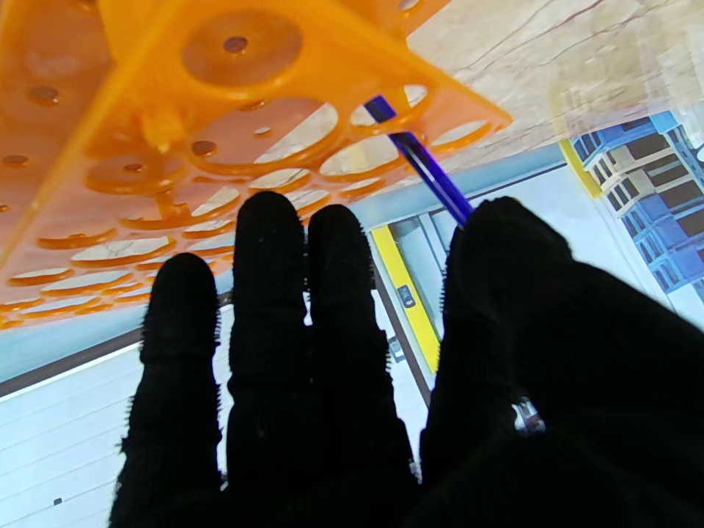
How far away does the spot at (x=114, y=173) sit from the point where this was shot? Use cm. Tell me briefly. About 7.5 centimeters from the camera.
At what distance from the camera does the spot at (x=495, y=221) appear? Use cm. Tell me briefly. 8.2 centimeters, roughly.
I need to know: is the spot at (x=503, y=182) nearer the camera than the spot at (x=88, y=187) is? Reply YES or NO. NO
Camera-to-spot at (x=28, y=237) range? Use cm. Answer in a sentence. Its depth is about 9.2 centimeters.
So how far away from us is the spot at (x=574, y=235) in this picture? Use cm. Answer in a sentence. It's 38.2 centimeters away.
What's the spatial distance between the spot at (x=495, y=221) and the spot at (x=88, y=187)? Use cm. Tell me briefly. 8.0 centimeters or so.
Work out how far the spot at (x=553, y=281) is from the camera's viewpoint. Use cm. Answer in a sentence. It's roughly 6.7 centimeters from the lens.
